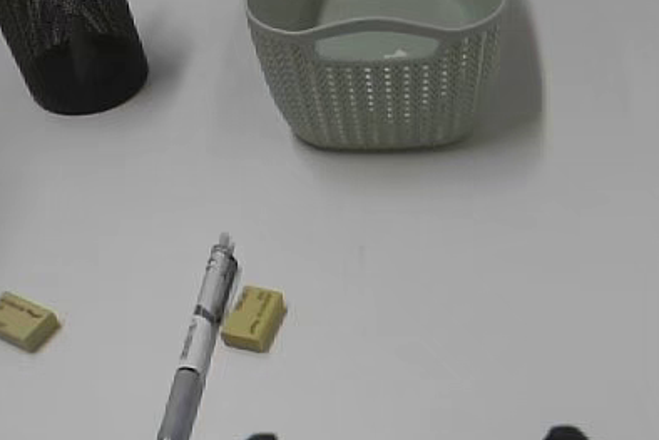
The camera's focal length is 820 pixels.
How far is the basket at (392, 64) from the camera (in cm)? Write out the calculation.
Real span: about 13.1 cm
Opposite edges: (256, 51), (497, 51)
Span in the image = 497 - 256 = 241 px
Distance = focal length * real span / span in the image = 820 * 13.1 / 241 = 44.6 cm
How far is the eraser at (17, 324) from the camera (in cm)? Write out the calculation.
Real span: about 2.3 cm
Opposite edges: (9, 342), (29, 302)
Span in the image = sqrt((29 - 9)^2 + (342 - 302)^2) = 45 px
Distance = focal length * real span / span in the image = 820 * 2.3 / 45 = 41.9 cm
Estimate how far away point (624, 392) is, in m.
0.389
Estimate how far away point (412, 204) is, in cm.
46.9
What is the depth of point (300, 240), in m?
0.454
